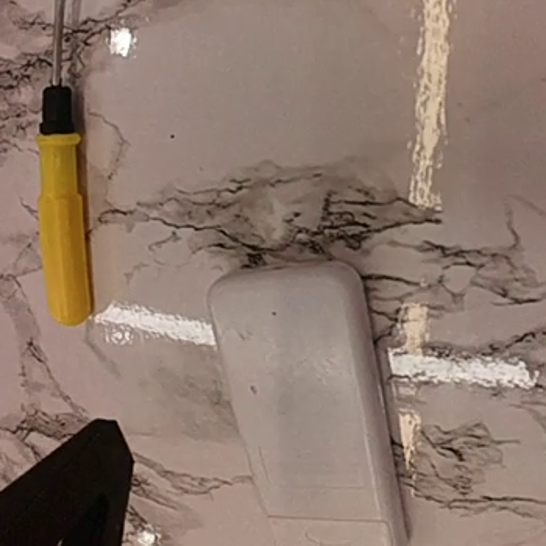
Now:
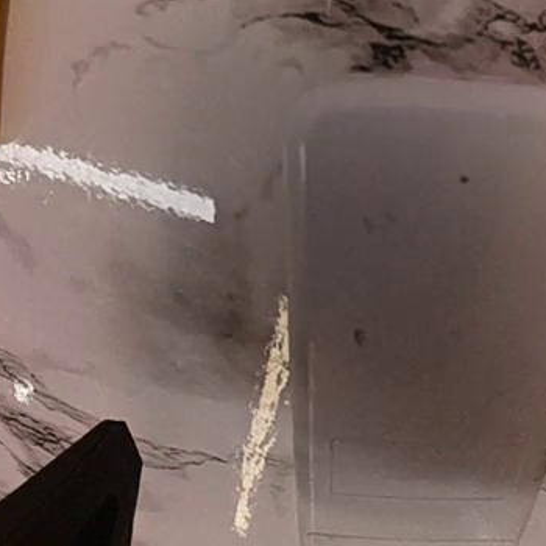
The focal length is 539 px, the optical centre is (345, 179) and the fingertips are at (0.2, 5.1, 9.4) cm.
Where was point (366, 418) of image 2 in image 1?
[270, 435]
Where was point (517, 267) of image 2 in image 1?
[310, 350]
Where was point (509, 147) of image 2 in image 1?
[289, 297]
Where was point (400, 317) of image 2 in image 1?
[265, 378]
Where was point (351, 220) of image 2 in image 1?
[235, 336]
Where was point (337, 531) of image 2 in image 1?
[282, 513]
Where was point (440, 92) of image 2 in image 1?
[263, 275]
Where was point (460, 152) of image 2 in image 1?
[270, 301]
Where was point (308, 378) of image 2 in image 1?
[239, 415]
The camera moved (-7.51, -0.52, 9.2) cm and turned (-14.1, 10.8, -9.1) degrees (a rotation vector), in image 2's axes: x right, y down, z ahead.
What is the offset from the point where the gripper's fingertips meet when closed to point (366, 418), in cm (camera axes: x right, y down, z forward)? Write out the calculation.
Same point in image 1: (270, 435)
Lens distortion: too large to triangulate
Depth by eye ≈ 9.1 cm
Right of the camera ≈ 0.4 cm
Down from the camera ≈ 4.3 cm
Offset = (right, down, depth) - fingertips = (0.4, 4.3, 9.1) - (0.2, 5.1, 9.4) = (0.2, -0.8, -0.3) cm
Between the fingers? yes
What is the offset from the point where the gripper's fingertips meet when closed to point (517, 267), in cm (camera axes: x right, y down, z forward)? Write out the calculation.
Same point in image 1: (310, 350)
Lens distortion: small
Without the rotation = (310, 350) rotated by (14.1, -10.8, 9.1) degrees = (193, 200)
Disparity in x = 193 - 517 = -324 px
Pixels from centre = 193 - 345 = -152 px
Depth = (focal length * move right - pixels from centre * move ahead) / disparity = (539 * (-7.51) - (-152) * 9.2) / (-324) = (-4047.89 - (-1398.4)) / (-324) = -2649.49 / (-324) = 8.2 cm
Right of the camera = (x - centre x) * depth / focal length = (517 - 345) * 8.2 / 539 = 2.6 cm
Down from the camera = (y - centre y) * depth / focal length = (267 - 179) * 8.2 / 539 = 1.3 cm
Offset = (right, down, depth) - fingertips = (2.6, 1.3, 8.2) - (0.2, 5.1, 9.4) = (2.4, -3.8, -1.2) cm
Between the fingers? no
